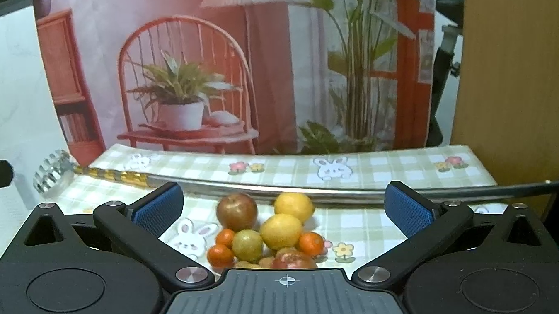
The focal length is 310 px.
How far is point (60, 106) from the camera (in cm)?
87.9
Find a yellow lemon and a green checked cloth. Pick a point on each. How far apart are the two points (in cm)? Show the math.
Yellow lemon: pixel (294, 204), depth: about 46.2 cm
Green checked cloth: pixel (356, 235), depth: about 44.3 cm
Gap across the image: about 10.7 cm
Depth gap = 46.2 - 44.3 = 1.9 cm
Straight-line distance = sqrt(gap across the image^2 + depth gap^2) = sqrt(10.7^2 + 1.9^2) = 10.9 cm
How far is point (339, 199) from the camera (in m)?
0.506
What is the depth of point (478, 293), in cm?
4.4
